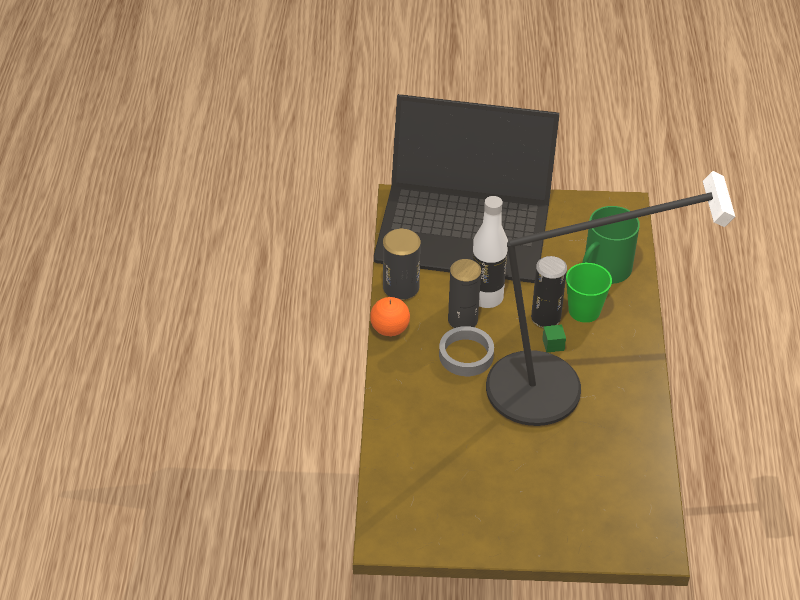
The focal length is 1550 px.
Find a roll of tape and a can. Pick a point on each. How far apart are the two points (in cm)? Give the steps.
Roll of tape: at (466, 335), depth ≈ 272.1 cm
Can: at (464, 293), depth ≈ 266.8 cm
Gap in the image plane ≈ 7.4 cm
Depth gap = 272.1 - 266.8 = 5.3 cm
Total distance = sqrt(gap in the image plane^2 + depth gap^2) = sqrt(7.4^2 + 5.3^2) = 9.1 cm
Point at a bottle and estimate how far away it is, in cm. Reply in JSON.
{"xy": [491, 254], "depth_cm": 268.3}
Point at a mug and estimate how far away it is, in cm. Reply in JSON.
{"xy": [613, 243], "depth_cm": 275.1}
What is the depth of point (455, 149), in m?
2.927
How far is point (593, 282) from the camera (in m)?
2.766
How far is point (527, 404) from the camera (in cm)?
260.5
